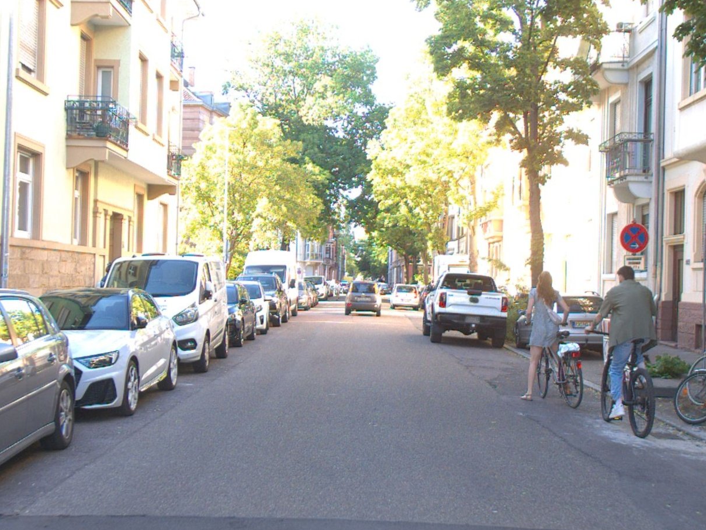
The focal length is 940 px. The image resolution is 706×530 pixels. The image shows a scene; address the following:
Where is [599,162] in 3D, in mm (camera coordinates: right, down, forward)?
(8114, -3202, 31410)

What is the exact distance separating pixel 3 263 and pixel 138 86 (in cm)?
840

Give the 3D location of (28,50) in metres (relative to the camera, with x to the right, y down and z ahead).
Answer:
(-7.02, -4.43, 20.22)

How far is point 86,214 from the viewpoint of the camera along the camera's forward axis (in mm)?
24359

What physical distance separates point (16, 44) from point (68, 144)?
3.96m

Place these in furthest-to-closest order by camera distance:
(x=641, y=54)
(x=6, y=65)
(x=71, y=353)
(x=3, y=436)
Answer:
(x=641, y=54)
(x=6, y=65)
(x=71, y=353)
(x=3, y=436)

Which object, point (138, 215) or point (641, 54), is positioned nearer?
point (641, 54)

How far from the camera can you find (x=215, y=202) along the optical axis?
56.3 metres

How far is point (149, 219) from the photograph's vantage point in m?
31.5

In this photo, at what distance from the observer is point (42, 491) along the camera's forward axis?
686 cm

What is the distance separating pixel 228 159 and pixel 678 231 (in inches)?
1305

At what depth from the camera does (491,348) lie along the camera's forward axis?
2357 cm

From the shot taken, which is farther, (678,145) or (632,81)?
(632,81)

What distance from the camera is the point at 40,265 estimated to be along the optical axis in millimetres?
20564

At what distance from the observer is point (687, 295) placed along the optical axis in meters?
23.1

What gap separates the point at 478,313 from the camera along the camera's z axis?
24.2 metres

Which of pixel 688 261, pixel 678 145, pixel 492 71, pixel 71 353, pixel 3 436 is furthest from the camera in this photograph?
pixel 492 71

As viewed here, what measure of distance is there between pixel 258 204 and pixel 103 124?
27269 mm

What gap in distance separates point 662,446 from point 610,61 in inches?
907

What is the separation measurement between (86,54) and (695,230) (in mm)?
15736

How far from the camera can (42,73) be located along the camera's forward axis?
68.1 ft

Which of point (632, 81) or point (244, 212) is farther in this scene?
point (244, 212)

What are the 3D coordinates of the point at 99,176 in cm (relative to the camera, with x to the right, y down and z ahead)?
(-676, -226, 2497)
